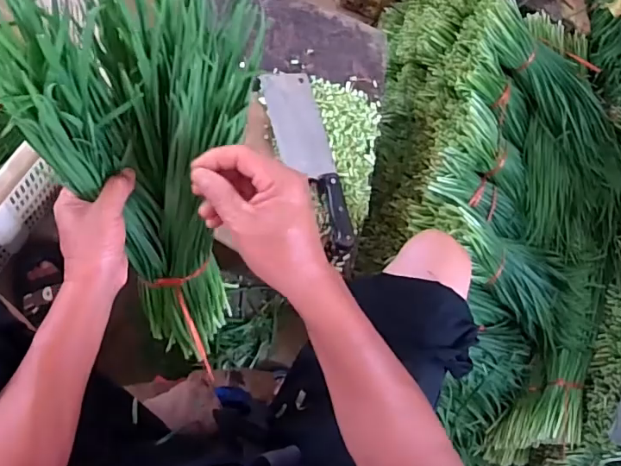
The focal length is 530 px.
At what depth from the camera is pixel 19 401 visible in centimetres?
39.5

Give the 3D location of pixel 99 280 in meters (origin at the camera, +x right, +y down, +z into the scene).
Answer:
(-0.191, 0.047, 0.457)

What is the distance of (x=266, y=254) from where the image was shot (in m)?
0.415

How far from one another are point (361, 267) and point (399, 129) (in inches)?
11.85

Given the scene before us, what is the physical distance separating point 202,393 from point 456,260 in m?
0.353

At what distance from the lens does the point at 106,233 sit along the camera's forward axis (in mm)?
462

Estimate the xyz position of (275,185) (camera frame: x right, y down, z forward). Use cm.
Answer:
(-2.7, -3.6, 40.7)

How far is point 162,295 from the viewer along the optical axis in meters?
0.579

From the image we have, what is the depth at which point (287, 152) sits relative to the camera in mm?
753

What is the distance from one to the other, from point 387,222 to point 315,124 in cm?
27.6

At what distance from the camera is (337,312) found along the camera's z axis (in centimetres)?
44.0

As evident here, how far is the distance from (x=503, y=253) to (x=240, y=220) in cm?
63.5

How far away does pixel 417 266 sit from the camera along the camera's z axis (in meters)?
0.656

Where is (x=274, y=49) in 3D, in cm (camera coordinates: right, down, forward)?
(-5.0, -29.2, 81.8)

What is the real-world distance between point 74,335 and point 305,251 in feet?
0.707

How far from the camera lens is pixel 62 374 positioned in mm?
418

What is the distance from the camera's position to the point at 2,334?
0.432m
